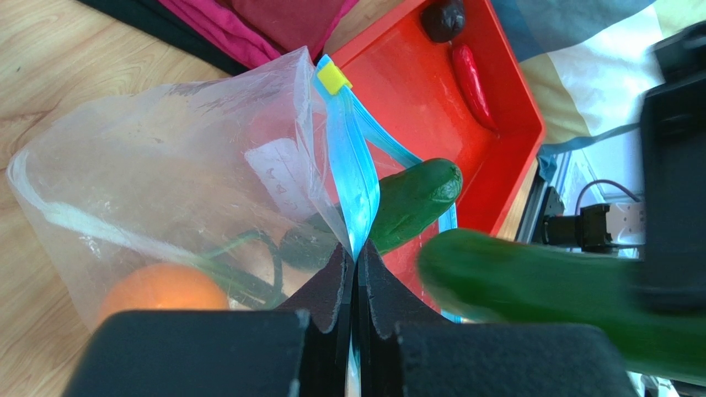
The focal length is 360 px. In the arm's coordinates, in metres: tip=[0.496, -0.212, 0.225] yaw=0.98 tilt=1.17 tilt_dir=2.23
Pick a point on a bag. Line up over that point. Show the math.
Bag: at (175, 192)
Where the gripper would land: (214, 257)
Gap right in the image ≈ -0.043 m
Gap up in the image ≈ 0.046 m
Image right, in the arm's axes = (cos(yaw), sin(yaw)) = (cos(0.98), sin(0.98)) = (0.557, 0.830)
Image up, in the arm's axes = (-sin(yaw), cos(yaw)) = (-0.830, 0.557)
Move = gap right × image right + gap up × image up = -0.043 × (0.557, 0.830) + 0.046 × (-0.830, 0.557) = (-0.062, -0.010) m
Goal = tip + move = (0.496, -0.212) + (-0.062, -0.010) = (0.434, -0.222) m
Length of the move = √((-0.062)² + (-0.010)²) = 0.063 m
Already lined up (within 0.02 m)? 0.063 ≥ 0.02, so no
